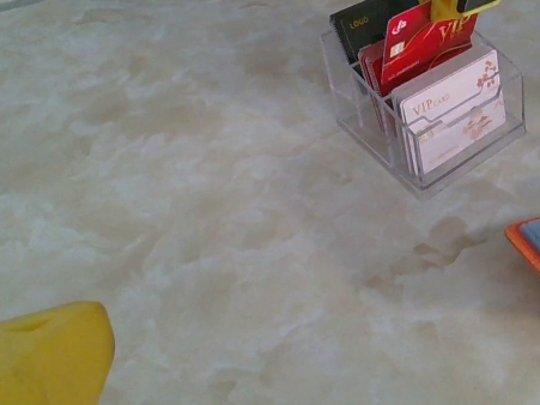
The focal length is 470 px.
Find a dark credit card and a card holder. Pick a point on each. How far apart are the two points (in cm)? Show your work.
Dark credit card: at (360, 24), depth ≈ 32.2 cm
Card holder: at (368, 116), depth ≈ 34.1 cm
Offset in the image plane ≈ 6.2 cm
Depth offset = 34.1 - 32.2 = 1.9 cm
Total distance = sqrt(offset in the image plane^2 + depth offset^2) = sqrt(6.2^2 + 1.9^2) = 6.5 cm
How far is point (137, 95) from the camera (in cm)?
38.1
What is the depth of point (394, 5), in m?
0.33
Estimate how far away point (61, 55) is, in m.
0.42
